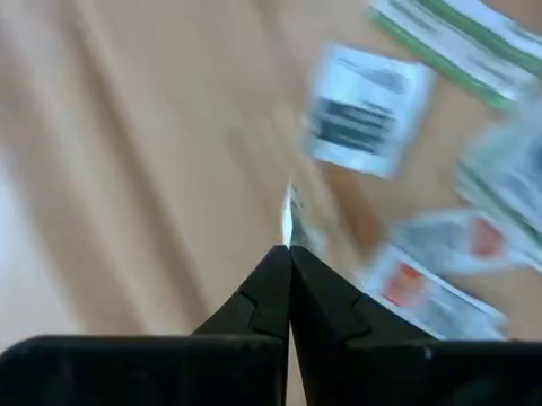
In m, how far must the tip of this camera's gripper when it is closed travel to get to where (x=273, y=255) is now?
0.014

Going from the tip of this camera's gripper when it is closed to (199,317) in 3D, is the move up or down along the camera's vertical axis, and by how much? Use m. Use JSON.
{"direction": "down", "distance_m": 0.045}

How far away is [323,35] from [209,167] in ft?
0.290

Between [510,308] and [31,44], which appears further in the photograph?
[31,44]

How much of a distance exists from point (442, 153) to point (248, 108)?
9.8 centimetres

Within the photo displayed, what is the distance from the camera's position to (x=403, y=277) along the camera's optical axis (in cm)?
18.4

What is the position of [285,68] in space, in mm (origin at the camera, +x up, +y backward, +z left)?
(69, -187, -7)

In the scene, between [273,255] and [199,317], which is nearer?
[273,255]

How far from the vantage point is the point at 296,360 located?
199mm

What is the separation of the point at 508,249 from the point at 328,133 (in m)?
0.102

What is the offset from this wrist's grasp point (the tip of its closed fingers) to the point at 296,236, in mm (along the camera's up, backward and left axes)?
(3, -83, -7)

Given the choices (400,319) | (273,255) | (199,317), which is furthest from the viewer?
(199,317)

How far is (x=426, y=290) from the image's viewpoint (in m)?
0.183

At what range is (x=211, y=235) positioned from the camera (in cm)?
20.0

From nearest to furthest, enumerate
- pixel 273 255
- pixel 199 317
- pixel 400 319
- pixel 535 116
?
pixel 400 319 < pixel 273 255 < pixel 535 116 < pixel 199 317

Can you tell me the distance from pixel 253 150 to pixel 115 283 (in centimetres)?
11.3

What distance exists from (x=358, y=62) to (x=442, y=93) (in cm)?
4.2

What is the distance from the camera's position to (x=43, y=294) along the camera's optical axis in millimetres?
219

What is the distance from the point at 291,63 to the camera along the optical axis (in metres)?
0.186

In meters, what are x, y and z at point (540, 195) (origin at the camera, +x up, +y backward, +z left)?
(0.003, -0.170, -0.123)

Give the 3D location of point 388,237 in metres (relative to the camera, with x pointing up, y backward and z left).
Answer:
(-0.017, -0.185, -0.059)

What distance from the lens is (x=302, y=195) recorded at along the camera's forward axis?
191 millimetres

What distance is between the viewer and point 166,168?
0.201m

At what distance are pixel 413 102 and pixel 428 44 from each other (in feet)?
0.089

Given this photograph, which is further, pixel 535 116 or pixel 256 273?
pixel 535 116

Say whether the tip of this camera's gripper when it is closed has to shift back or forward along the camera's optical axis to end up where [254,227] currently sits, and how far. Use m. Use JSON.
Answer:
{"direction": "forward", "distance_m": 0.087}

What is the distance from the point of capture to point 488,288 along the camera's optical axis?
18.1cm
